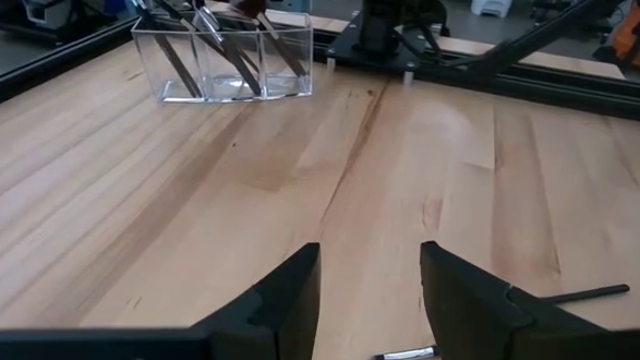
tool tip to the pale ferrule located at (x=408, y=357) along axis = 70 millimeters
in-plane offset from the tool axis to the pale ferrule located at (x=408, y=357) = Right by 31 millimeters / down by 106 millimeters
